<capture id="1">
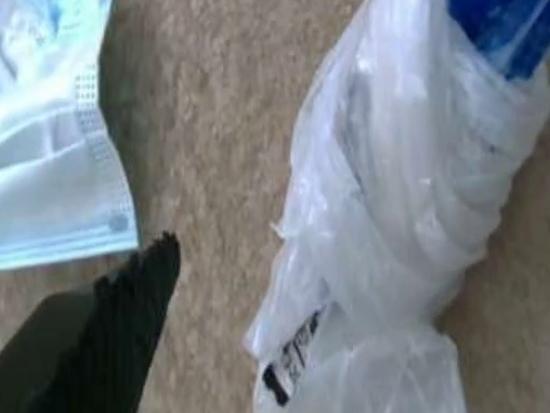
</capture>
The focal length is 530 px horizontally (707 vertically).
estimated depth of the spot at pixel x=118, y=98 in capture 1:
9.2in
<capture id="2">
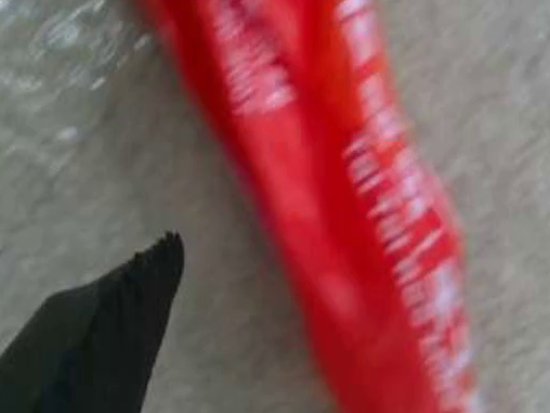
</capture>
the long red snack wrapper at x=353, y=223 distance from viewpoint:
4.5in
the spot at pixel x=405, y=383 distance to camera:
4.5in
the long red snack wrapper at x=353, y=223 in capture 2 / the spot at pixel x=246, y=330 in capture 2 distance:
1.6in
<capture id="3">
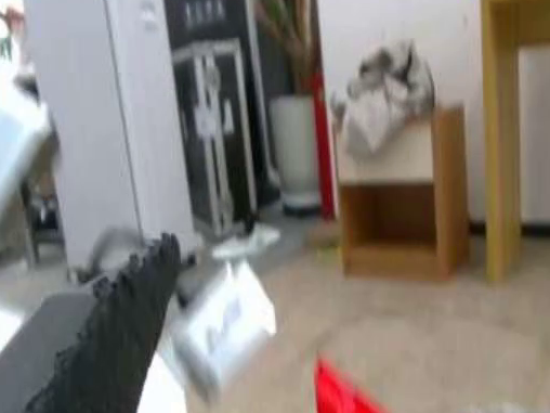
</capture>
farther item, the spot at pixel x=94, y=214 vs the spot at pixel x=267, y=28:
the spot at pixel x=267, y=28
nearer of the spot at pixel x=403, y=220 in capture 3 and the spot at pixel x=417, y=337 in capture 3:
the spot at pixel x=417, y=337 in capture 3
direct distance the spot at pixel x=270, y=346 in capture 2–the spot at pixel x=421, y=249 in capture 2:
1.9in
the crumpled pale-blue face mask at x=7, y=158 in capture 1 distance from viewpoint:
9.0in
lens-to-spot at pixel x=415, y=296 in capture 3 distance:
66.8in
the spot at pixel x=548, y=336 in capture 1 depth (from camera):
6.0in
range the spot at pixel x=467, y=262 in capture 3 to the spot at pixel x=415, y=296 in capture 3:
11.9in
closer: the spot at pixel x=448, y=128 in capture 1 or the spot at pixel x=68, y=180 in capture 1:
the spot at pixel x=448, y=128 in capture 1
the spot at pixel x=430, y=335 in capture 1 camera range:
5.9in
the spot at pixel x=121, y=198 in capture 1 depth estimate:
8.7in
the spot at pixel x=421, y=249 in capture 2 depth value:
4.4in
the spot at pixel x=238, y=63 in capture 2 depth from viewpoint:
4.5in
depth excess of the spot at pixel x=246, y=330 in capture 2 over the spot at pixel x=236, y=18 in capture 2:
1.0in
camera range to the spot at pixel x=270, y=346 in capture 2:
5.5in
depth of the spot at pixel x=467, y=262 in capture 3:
73.3in
